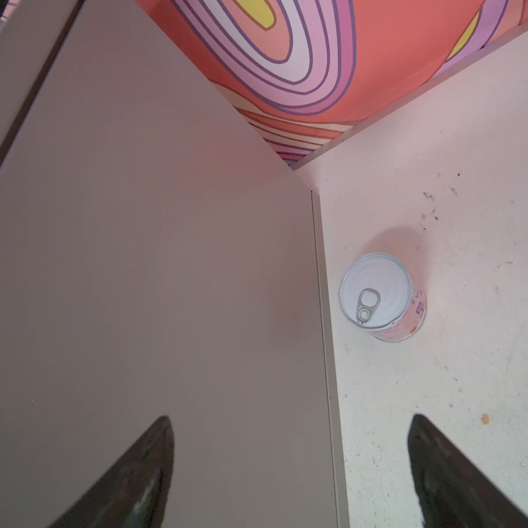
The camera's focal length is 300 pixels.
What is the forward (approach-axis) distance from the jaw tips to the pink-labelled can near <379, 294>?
approximately 18.3 centimetres

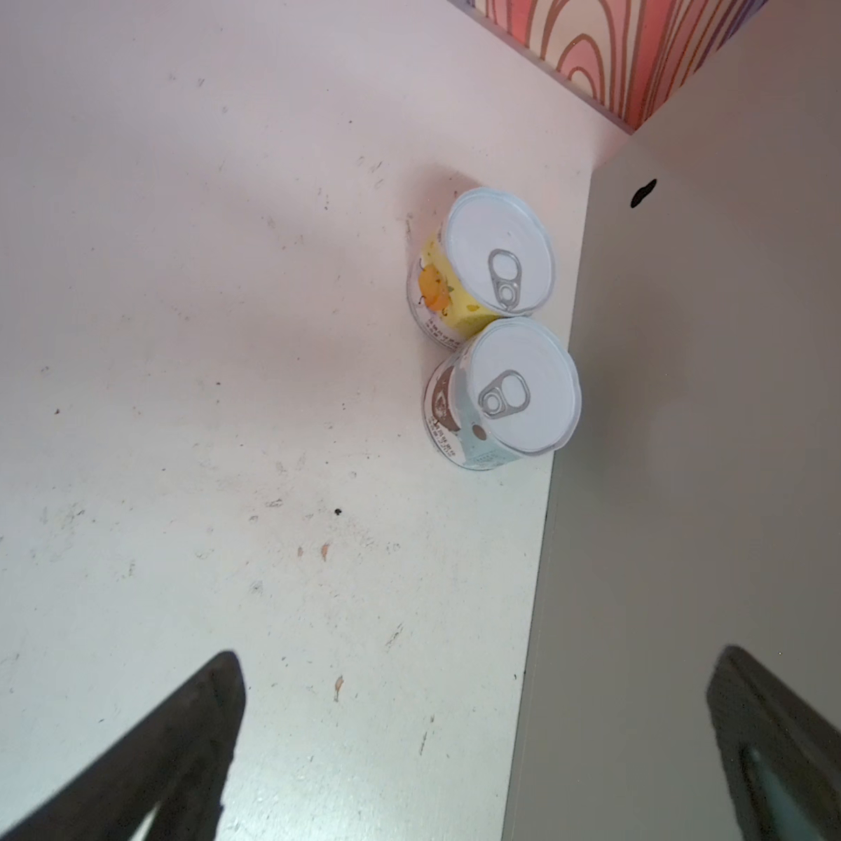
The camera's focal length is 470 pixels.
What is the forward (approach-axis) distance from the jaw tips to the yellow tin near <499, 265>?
approximately 21.5 centimetres

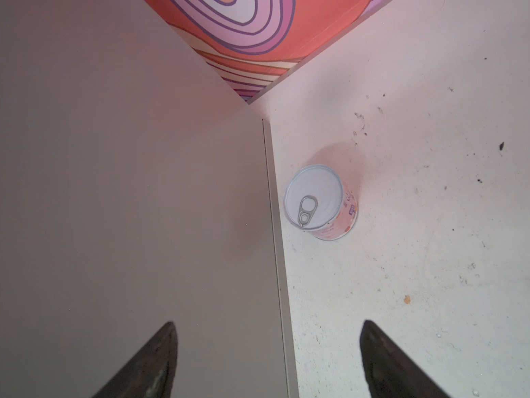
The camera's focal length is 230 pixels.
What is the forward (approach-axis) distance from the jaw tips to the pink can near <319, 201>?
approximately 16.9 centimetres

